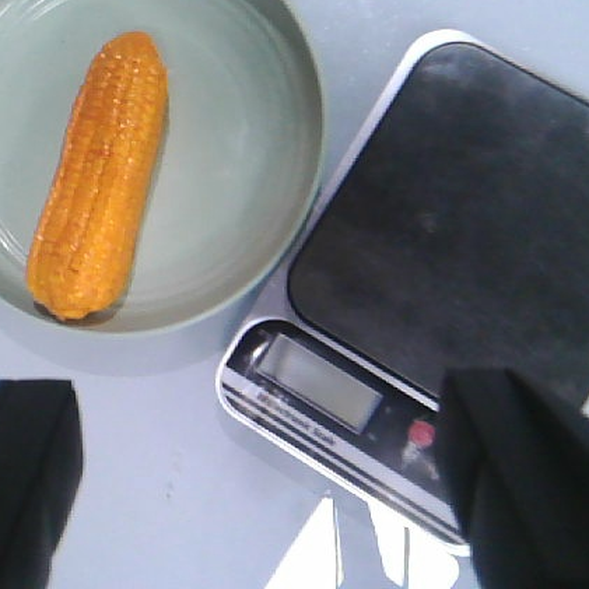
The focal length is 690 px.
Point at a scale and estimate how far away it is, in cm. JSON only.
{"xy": [495, 224], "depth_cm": 29.7}
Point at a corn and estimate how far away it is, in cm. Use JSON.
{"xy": [88, 225], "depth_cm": 30.7}
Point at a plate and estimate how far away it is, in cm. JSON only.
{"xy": [238, 169], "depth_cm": 34.0}
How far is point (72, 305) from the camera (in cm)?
30.8
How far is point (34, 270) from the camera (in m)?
0.312
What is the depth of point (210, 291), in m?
0.324
